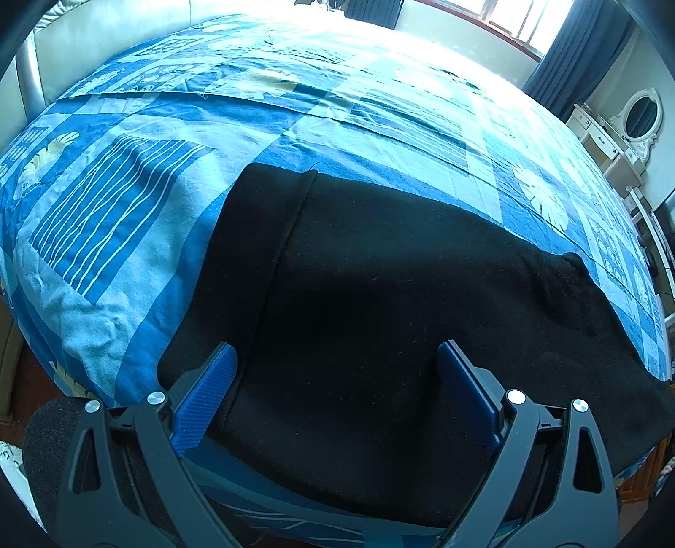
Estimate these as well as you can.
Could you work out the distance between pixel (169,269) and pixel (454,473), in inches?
7.5 inches
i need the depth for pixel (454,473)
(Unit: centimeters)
8.6 centimeters
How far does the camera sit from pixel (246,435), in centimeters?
8.8 centimeters
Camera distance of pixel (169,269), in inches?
5.2 inches
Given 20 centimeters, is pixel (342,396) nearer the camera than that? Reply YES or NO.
YES
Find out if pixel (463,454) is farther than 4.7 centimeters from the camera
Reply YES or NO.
YES
